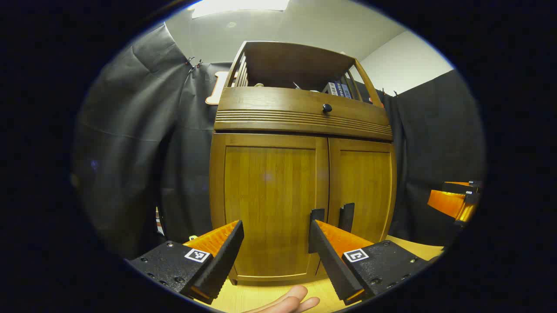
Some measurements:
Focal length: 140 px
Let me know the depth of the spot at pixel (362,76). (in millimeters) about 411 mm
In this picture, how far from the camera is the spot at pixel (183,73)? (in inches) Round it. about 24 in
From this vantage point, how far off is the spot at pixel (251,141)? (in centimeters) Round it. about 27 cm
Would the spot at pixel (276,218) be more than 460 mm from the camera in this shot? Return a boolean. false
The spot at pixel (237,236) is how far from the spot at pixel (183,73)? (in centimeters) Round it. about 111 cm
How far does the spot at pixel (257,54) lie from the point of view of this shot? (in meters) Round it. about 0.52 m
